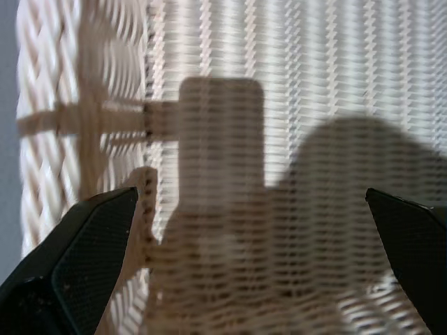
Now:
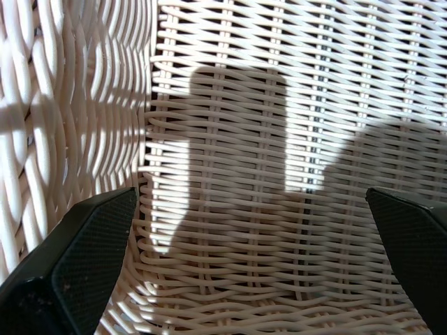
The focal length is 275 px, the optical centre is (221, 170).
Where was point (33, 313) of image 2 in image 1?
on the gripper
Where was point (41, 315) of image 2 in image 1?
on the gripper
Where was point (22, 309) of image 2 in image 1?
on the gripper
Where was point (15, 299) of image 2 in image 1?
on the gripper
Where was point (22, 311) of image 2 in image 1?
on the gripper
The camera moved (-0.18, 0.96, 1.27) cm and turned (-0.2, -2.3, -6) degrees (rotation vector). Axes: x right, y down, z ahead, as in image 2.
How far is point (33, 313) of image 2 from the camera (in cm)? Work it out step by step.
Same point in image 1: it moves with the camera, so can't triangulate
Depth by eye ~ 5.7 cm
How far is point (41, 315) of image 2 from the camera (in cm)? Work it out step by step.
Same point in image 1: it moves with the camera, so can't triangulate
Depth by eye ~ 5.8 cm
